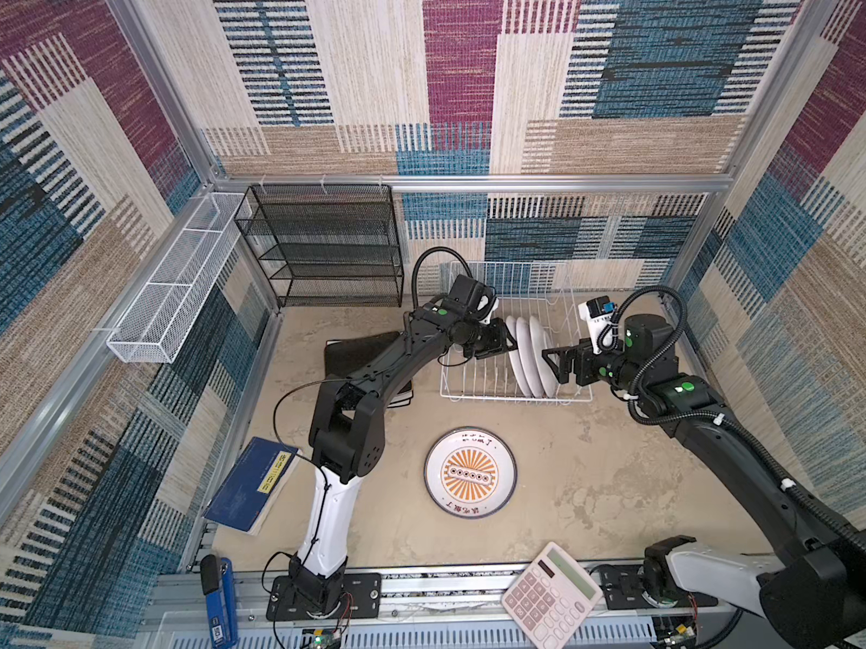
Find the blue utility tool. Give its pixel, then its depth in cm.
(221, 605), 71.3 cm
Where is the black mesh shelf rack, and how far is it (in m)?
(316, 244), 1.112 m
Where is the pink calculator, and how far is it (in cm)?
(556, 603), 72.1 cm
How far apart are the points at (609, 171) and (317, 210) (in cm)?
71.7
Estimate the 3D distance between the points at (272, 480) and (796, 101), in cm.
129.1
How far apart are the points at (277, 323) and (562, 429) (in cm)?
84.9
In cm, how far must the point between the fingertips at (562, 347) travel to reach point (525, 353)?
11.6
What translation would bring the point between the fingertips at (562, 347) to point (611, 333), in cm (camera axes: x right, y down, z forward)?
5.3, -2.6, -11.3
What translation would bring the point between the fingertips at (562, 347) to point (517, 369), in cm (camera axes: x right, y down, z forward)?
-7.3, 5.0, 9.4
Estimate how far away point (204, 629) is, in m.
0.696
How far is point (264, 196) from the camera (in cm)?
95.3
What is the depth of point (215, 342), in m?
0.972
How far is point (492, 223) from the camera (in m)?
1.080
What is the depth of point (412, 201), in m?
1.025
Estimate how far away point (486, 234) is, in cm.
110.8
